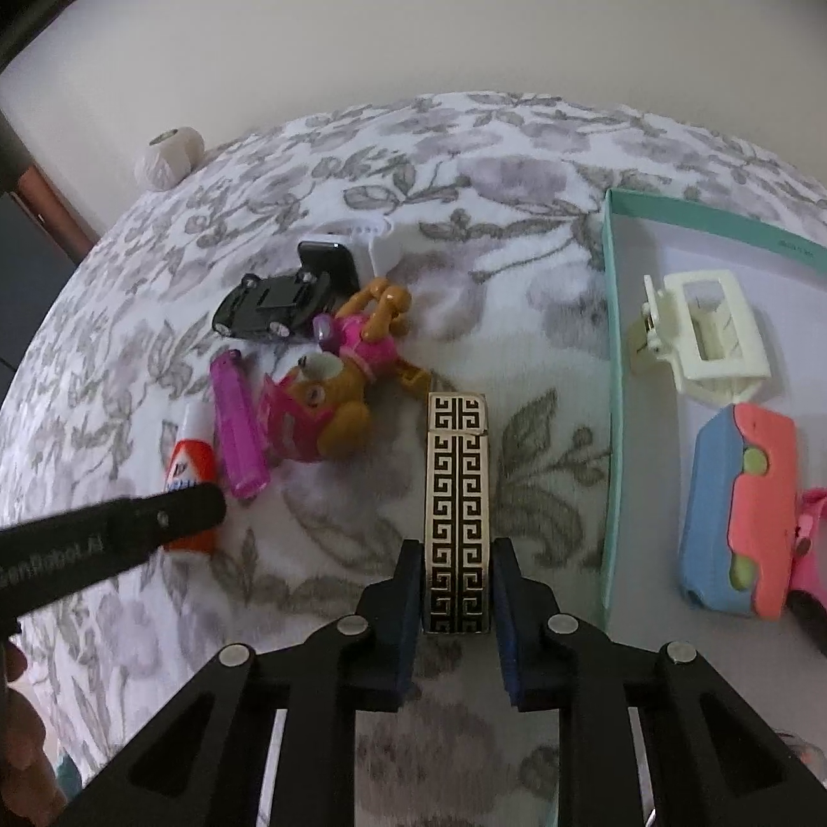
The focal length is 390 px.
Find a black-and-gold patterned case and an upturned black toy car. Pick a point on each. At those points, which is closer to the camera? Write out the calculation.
Black-and-gold patterned case: at (457, 496), depth ≈ 12.1 cm
Upturned black toy car: at (260, 309), depth ≈ 16.0 cm
Compare the depths: 12.1 < 16.0
Closer to the camera: black-and-gold patterned case
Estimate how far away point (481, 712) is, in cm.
10.8
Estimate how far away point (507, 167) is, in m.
0.21
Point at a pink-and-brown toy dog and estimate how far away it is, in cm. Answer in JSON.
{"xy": [343, 382], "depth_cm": 13.1}
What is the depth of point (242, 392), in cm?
16.3
